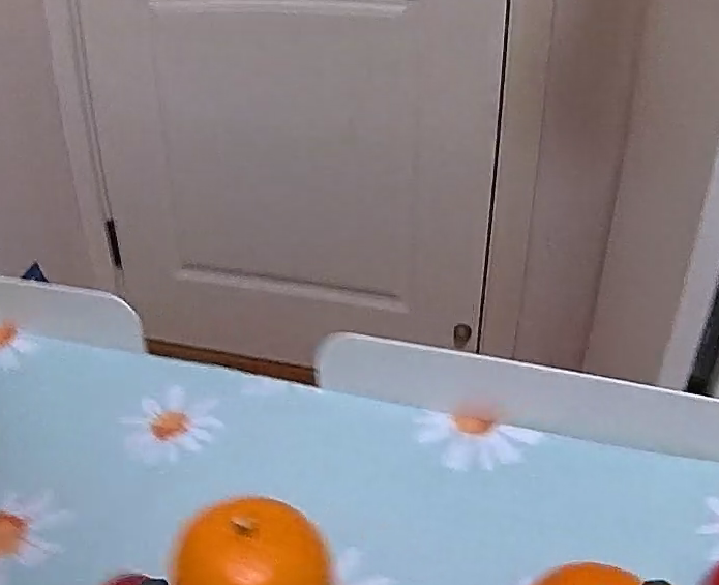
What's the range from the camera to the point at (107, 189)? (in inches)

59.0 inches from the camera.

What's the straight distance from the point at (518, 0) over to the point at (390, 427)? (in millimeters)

That's roughly 898 millimeters.

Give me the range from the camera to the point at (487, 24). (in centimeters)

111.7 centimeters or so.

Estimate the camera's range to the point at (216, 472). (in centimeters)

Depth: 35.3 centimeters.

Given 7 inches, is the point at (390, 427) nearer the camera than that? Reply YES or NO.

NO

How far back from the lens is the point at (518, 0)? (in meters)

1.083 meters, roughly.

